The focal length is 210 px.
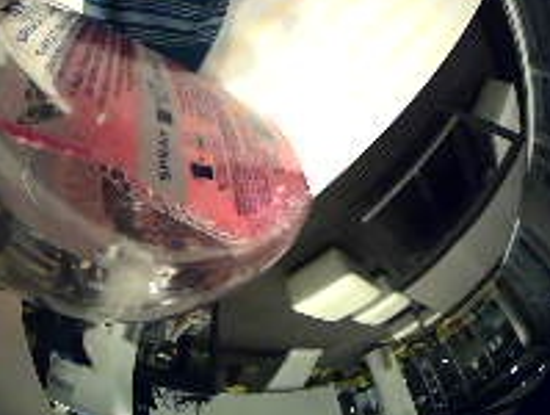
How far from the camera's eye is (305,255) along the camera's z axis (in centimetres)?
152.0

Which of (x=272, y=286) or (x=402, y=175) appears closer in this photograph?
(x=402, y=175)

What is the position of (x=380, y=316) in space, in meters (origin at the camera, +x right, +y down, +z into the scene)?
(1.221, 1.330, 2.286)

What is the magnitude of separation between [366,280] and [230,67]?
5.264 feet

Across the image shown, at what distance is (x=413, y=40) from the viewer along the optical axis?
0.906 feet

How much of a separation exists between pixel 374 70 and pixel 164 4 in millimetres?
359

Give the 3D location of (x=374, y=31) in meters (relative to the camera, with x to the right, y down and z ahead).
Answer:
(0.188, -0.283, 0.260)

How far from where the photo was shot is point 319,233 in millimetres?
1417

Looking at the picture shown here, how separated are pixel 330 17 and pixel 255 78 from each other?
0.162 m

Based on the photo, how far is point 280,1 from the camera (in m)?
0.211

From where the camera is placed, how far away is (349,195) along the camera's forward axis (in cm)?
129.4

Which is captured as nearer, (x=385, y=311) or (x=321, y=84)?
(x=321, y=84)

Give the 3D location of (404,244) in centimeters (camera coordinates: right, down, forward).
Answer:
(116.4, 39.3, 179.1)

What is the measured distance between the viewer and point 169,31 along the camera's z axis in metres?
0.189

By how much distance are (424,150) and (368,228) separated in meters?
0.653

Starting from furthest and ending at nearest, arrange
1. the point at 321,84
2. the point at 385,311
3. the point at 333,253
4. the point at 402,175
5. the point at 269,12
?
the point at 385,311
the point at 333,253
the point at 402,175
the point at 321,84
the point at 269,12

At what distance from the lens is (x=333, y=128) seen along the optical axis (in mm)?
353

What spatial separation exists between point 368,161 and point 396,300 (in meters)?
1.759

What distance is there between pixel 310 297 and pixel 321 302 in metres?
0.152

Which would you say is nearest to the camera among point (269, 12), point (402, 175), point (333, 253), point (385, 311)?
point (269, 12)

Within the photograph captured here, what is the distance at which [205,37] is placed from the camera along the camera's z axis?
0.200 m

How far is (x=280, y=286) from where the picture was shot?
1682mm

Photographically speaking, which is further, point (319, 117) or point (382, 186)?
point (382, 186)
